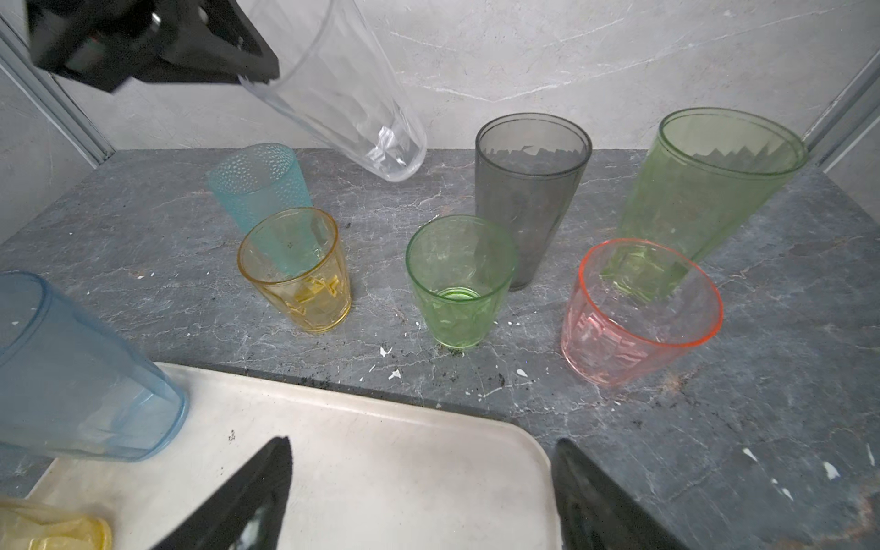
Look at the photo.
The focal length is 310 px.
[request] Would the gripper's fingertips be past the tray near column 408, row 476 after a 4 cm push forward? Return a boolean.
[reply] False
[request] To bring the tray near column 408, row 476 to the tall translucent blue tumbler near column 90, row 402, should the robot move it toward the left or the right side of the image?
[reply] Left
